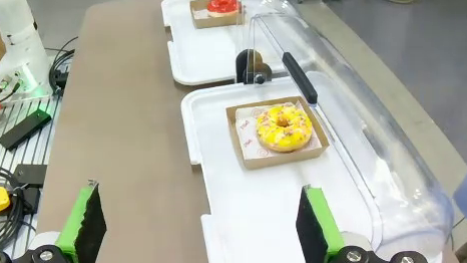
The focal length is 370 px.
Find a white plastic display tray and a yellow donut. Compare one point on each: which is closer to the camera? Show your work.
White plastic display tray: pixel (256, 257), depth ≈ 43.6 cm
Yellow donut: pixel (285, 128), depth ≈ 57.5 cm
Comparison: 43.6 < 57.5
Closer to the camera: white plastic display tray
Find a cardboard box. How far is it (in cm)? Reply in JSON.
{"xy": [305, 154], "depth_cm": 54.7}
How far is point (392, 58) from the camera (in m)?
2.23
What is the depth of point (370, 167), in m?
0.32
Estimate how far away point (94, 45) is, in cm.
94.8
